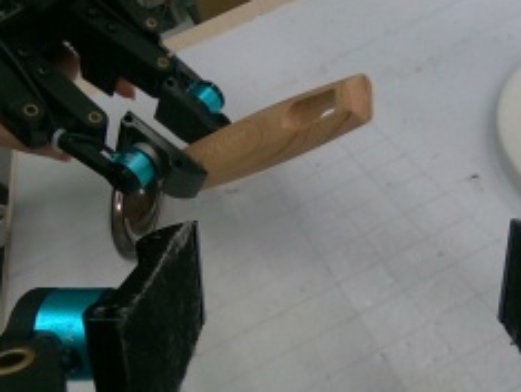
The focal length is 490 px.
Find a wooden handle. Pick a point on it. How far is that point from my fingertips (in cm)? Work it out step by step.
Where the fingertips would meet: at (341, 263), depth: about 11.2 cm
Wooden handle: at (303, 121), depth: about 17.3 cm
Forward = object depth - fingertip depth = 17.3 - 11.2 = 6.1 cm
Right of the fingertips: about -0.9 cm
Down from the fingertips: about -4.7 cm
Distance = sqrt(forward^2 + right^2 + down^2) = sqrt(6.1^2 + (-0.9)^2 + (-4.7)^2) = 7.8 cm
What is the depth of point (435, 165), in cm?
25.9
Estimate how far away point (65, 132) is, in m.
0.189
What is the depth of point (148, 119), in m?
0.381
